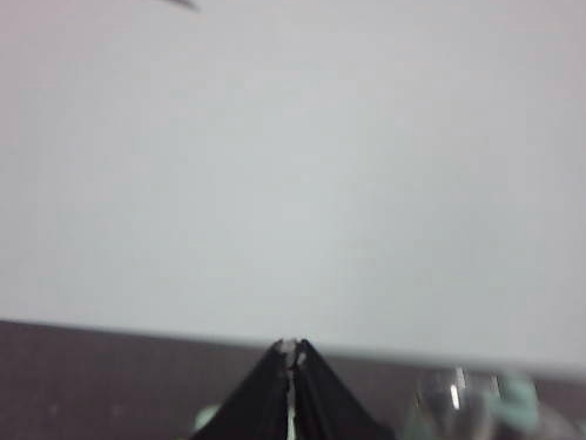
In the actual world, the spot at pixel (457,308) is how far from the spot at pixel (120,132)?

About 0.630 metres

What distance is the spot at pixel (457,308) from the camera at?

About 0.941 metres

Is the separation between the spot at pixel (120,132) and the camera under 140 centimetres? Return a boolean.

True

